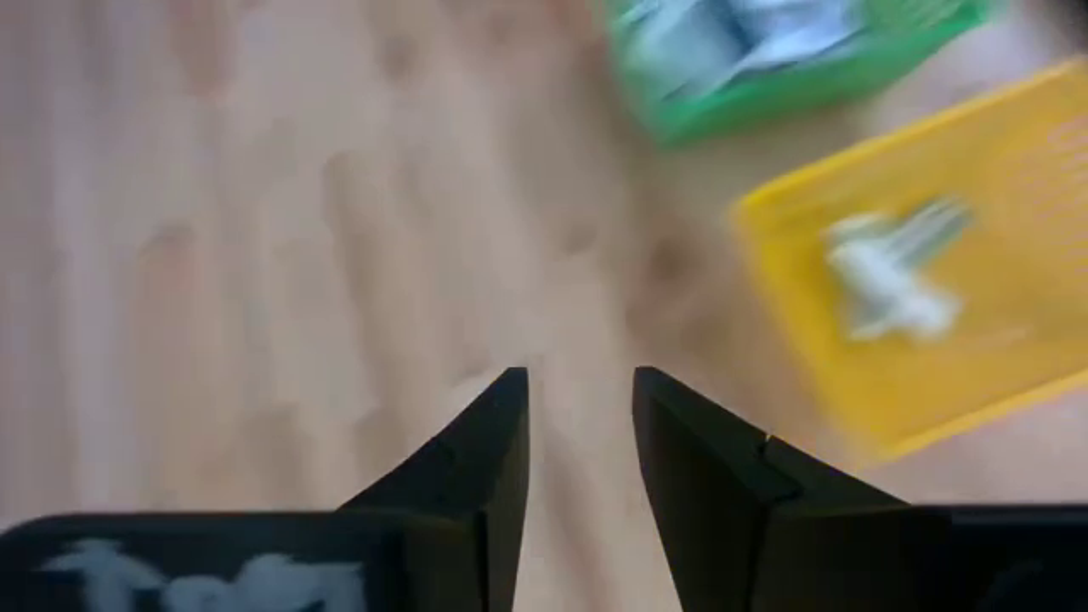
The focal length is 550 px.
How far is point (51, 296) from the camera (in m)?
0.332
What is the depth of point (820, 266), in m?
0.266
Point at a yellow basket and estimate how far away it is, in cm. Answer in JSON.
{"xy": [995, 153], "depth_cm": 25.5}
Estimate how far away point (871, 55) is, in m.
0.235
